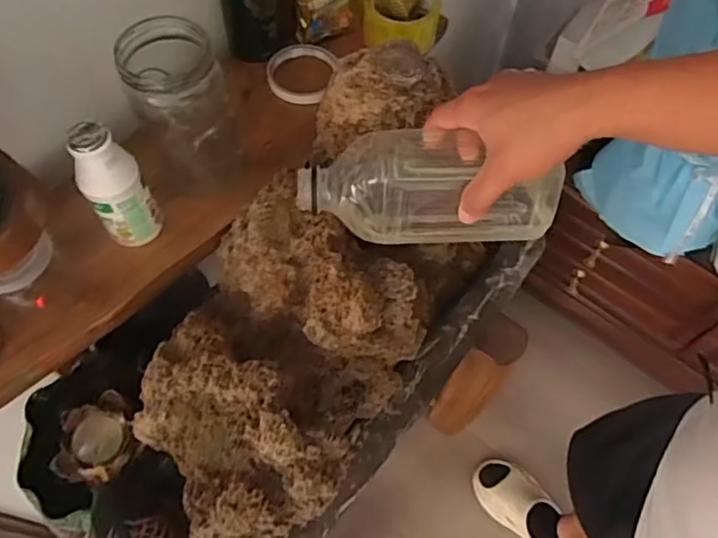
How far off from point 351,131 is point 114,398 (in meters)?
0.397

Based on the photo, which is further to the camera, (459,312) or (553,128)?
(459,312)

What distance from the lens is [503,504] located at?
1222 mm

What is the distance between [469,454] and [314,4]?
102.2cm

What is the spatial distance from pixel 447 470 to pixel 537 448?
0.680 feet

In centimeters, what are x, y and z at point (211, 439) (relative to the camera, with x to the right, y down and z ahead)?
(-13.5, 15.6, 55.3)

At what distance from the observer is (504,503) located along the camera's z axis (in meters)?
1.221

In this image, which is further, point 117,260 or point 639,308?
point 639,308

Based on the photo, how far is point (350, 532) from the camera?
1247 mm

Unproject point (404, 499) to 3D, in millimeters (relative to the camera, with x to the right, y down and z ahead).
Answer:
(100, 498, 1296)

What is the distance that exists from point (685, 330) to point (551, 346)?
346mm

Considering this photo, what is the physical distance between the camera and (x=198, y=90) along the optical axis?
0.498 metres

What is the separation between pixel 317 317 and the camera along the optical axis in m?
0.550

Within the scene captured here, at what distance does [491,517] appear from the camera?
128.9 cm

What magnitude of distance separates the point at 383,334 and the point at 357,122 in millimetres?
213

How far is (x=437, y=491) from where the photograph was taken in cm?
131.1

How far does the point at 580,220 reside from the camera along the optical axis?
3.758 feet

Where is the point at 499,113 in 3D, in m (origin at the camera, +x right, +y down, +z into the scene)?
(0.102, -0.113, 0.419)

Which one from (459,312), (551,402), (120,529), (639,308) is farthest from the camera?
(551,402)

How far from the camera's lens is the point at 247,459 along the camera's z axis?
0.539 meters

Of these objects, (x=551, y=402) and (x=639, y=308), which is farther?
(x=551, y=402)

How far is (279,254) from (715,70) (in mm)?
360

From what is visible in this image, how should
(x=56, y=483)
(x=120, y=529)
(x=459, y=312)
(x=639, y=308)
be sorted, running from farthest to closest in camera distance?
(x=639, y=308) > (x=459, y=312) > (x=56, y=483) > (x=120, y=529)
